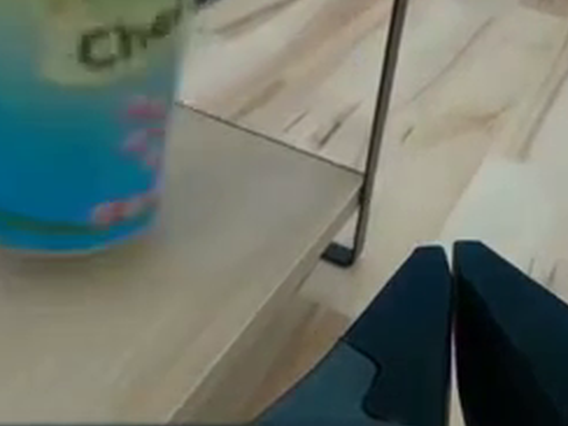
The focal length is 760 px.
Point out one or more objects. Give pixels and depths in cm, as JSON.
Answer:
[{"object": "can", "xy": [57, 68], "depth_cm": 20.2}, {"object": "shelf", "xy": [254, 194], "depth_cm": 29.4}]

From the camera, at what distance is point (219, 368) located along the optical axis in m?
0.24

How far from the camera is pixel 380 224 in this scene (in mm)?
354

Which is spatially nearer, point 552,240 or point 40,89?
point 40,89

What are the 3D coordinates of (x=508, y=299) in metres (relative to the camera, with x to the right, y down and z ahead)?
(0.025, 0.010, 0.084)

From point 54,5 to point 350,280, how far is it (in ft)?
0.58

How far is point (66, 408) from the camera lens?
0.717 feet

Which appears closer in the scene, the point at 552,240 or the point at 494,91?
the point at 552,240

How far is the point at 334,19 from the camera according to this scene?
1.700 feet

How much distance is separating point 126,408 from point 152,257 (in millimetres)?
60

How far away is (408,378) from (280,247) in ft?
0.68

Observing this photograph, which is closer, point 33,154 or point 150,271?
point 33,154

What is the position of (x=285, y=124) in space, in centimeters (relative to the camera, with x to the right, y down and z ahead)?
(0.2, -4.9, 41.3)

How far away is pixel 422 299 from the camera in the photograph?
0.09 metres

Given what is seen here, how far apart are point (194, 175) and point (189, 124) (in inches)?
1.40

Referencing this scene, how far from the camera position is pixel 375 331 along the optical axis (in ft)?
0.25

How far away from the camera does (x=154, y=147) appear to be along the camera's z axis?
0.23 meters

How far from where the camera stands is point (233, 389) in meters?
0.28
